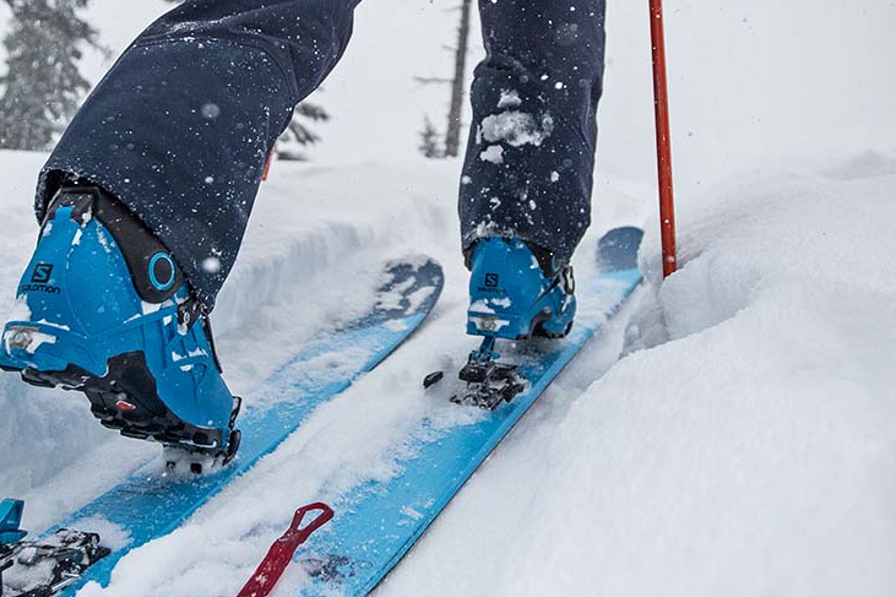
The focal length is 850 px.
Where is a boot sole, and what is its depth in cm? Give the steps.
Location: (134, 403)
Edge pixels: (1, 368), (234, 448)
Span in pixels = √((234 − 1)² + (448 − 368)²) = 246 px
Actual span ≈ 25.6 cm
Depth = focal length × actual span / span in pixels = 850 × 25.6 / 246 = 88.5 cm
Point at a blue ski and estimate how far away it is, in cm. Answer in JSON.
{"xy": [400, 493], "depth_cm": 98.0}
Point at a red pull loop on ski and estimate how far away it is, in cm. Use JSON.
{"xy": [255, 584], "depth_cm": 78.9}
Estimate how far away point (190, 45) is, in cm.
90.7
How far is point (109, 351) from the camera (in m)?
0.823
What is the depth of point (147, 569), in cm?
79.7
